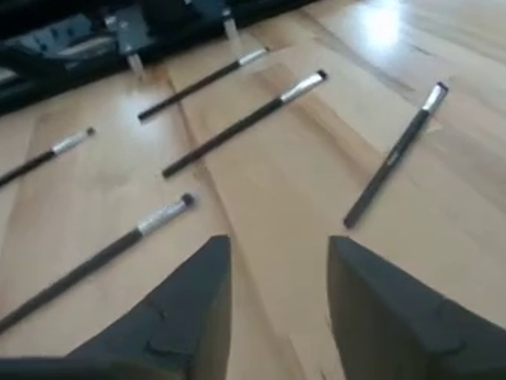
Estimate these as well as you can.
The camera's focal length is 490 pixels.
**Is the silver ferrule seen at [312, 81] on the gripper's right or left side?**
Right.

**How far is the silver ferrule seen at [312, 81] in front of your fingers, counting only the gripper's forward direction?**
Approx. 279 mm.

